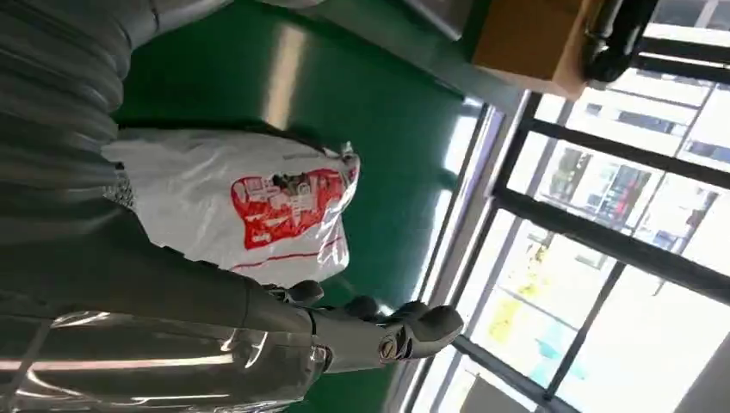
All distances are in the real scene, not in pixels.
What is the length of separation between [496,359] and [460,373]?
338 mm

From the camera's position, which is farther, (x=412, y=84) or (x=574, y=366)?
(x=574, y=366)

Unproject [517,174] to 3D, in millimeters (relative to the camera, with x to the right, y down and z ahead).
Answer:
(1239, -285, 3027)

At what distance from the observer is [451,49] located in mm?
504

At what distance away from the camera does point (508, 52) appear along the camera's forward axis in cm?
52.7

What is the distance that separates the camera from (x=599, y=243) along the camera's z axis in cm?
259.4

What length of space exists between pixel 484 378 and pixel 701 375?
137.3 cm

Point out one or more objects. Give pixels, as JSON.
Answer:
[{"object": "parcel", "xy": [250, 207]}]

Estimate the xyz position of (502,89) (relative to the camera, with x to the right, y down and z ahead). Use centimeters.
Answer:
(25.0, -22.0, 67.8)

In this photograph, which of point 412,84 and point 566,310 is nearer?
point 412,84

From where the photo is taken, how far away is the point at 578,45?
1.657ft

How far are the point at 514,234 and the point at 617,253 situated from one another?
0.713 meters

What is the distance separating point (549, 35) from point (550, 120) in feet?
9.023

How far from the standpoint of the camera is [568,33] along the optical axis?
47.6 centimetres

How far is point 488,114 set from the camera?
74.2 centimetres

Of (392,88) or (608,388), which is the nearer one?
(392,88)

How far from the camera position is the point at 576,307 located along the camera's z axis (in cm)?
267.3

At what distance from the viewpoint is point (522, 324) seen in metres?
2.917
